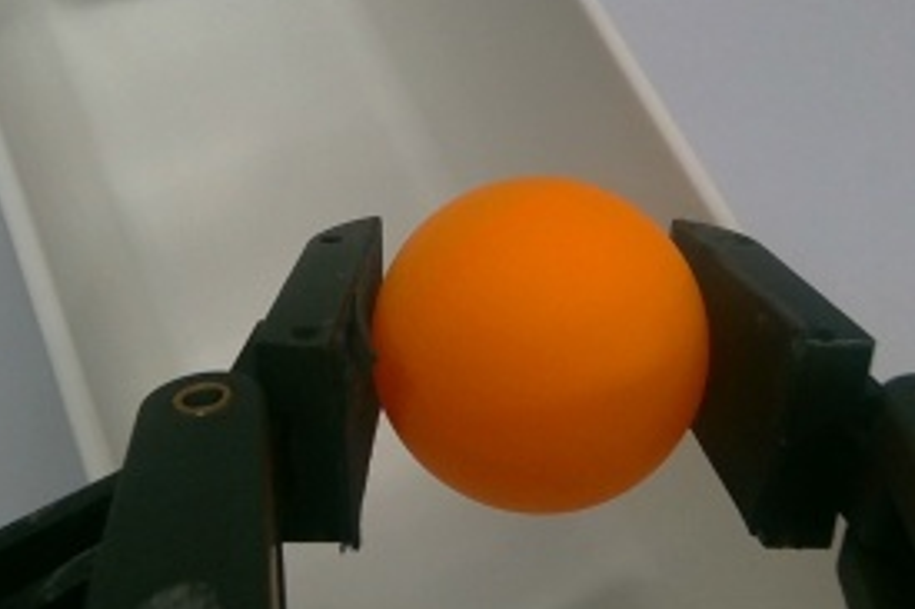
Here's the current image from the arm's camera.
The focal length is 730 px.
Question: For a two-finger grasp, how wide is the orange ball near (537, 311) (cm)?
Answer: around 4.1 cm

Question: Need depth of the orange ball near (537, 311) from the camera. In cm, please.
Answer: around 8.3 cm

